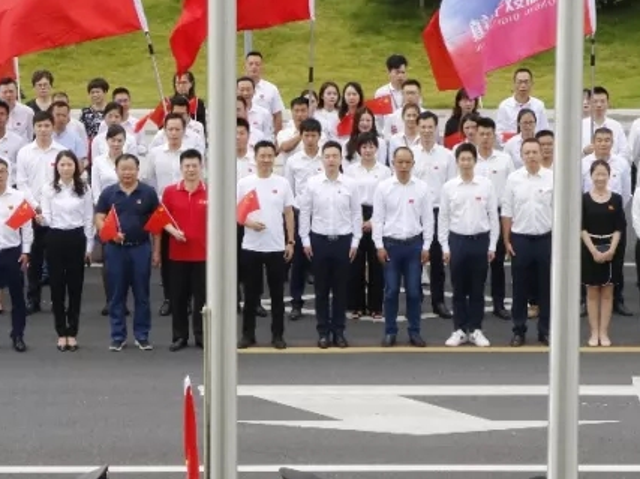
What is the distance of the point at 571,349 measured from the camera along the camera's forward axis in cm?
833

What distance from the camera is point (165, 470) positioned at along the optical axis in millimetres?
13842

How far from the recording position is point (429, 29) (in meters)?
17.8

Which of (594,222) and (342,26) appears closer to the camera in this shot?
(594,222)

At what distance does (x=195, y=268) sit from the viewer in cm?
1702

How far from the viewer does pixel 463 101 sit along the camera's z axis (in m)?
20.1

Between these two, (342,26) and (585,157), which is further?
(342,26)

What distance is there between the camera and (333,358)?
55.7 ft

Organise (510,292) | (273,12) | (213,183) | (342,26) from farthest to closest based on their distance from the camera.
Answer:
(342,26) > (510,292) > (273,12) > (213,183)

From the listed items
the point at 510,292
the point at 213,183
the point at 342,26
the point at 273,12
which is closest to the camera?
the point at 213,183

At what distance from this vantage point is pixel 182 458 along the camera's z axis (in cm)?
1399

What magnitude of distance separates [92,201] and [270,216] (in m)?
1.97

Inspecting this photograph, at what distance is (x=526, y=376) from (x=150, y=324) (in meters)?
3.38

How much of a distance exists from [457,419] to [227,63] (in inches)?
283

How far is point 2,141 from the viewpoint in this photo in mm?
19587

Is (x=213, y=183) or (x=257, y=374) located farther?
(x=257, y=374)

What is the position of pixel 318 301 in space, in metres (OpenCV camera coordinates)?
(-0.01, 0.50, 17.41)

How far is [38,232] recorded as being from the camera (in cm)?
1808

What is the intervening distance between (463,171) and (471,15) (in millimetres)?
1584

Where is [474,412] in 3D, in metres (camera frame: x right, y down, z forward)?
(1.09, 1.23, 15.31)

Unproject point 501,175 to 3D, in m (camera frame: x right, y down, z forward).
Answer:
(1.49, -0.52, 17.74)

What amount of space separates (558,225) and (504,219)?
9.45 meters

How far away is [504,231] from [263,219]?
2031 mm
